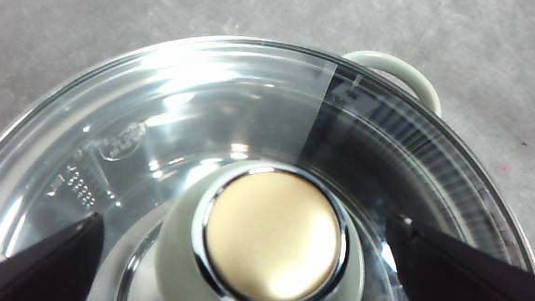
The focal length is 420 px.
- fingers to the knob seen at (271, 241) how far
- Something like 14 mm.
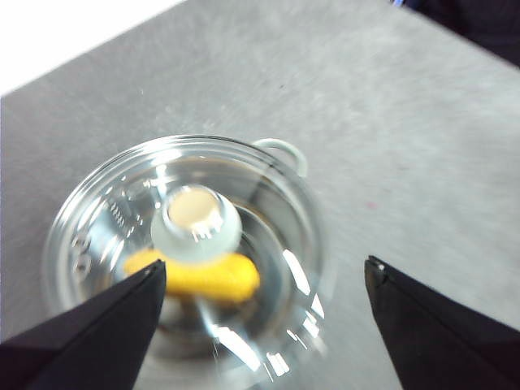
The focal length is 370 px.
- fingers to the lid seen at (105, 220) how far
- Something like 263 mm.
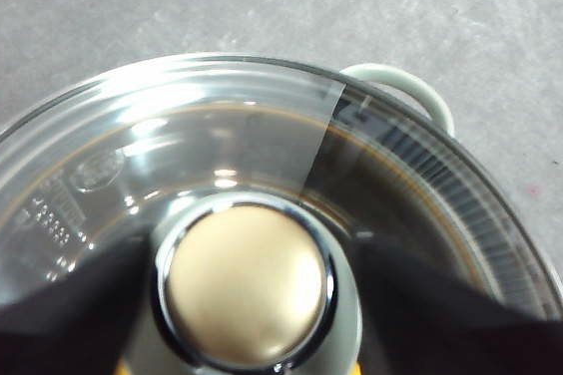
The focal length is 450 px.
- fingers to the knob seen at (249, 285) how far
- Something like 22 mm.
